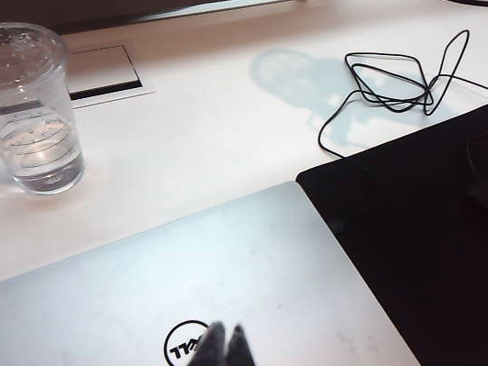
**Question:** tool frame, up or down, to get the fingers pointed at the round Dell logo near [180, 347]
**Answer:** down

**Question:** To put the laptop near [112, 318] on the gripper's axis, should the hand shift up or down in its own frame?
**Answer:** down

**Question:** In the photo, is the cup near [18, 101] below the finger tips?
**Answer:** no

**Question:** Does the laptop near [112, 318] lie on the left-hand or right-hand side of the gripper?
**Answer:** left

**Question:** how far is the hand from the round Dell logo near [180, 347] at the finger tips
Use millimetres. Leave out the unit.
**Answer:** 262

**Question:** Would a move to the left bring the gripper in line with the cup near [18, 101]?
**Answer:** yes

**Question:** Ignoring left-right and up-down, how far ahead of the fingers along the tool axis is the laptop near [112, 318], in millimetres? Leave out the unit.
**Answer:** 173

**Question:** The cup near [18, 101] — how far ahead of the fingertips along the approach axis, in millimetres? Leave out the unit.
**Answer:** 244

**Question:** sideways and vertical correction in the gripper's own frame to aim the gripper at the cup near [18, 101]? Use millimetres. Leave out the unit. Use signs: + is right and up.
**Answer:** [-186, -29]

